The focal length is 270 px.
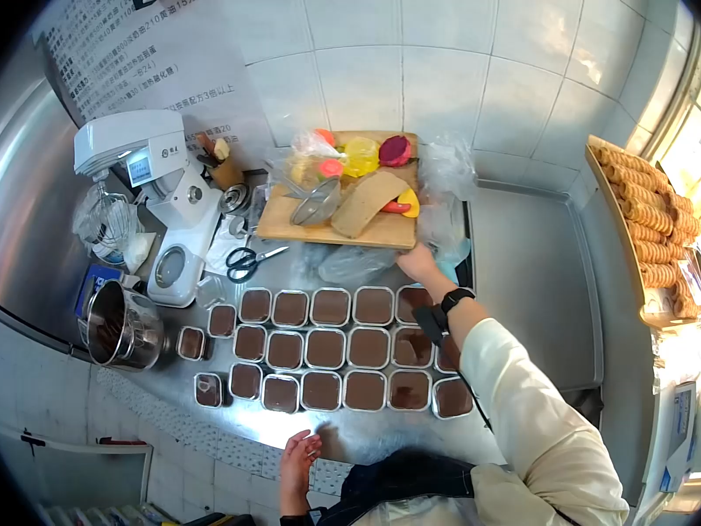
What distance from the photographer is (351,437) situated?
488 millimetres

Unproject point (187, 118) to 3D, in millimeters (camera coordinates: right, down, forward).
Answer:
(-536, -466, 663)

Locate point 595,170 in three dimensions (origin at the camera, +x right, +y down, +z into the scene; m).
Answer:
(0.472, -0.184, 0.334)

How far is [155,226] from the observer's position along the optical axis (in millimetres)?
871

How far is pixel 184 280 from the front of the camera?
677 millimetres

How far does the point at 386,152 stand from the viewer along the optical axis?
0.582 meters

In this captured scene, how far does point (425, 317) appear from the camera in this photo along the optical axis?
16.40 inches

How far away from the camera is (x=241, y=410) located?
53.8 cm

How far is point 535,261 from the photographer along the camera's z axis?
69.8 cm

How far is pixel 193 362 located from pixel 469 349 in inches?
25.79

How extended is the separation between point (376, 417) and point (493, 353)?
31.7 centimetres

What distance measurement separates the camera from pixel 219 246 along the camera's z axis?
739 mm

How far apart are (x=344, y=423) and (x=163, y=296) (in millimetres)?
631

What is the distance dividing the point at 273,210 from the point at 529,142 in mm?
720

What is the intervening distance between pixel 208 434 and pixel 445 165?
175.0cm

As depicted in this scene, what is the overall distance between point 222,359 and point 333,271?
1.160ft

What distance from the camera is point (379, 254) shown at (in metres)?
0.576

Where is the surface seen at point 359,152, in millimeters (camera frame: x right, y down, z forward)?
(19, -254, 582)
